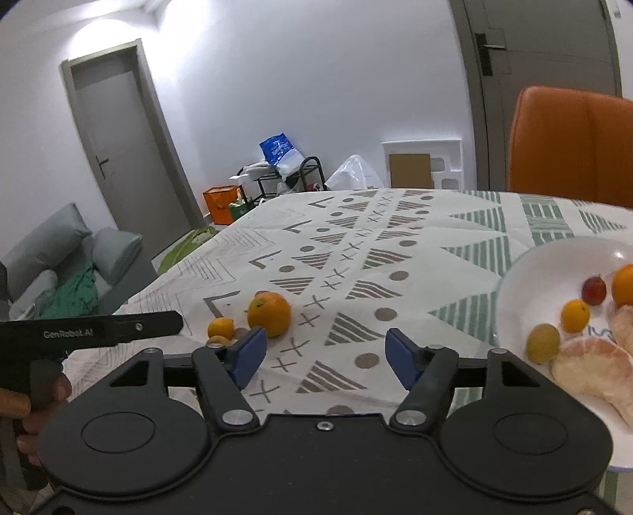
What depth would a depth sensor at the camera report for the surface at <201, 62>?
=> about 72in
How far is the surface at <363, 119> from where the picture was taken?
=> about 62in
What's the distance to the surface at <130, 235> from the camera position?
=> about 55in
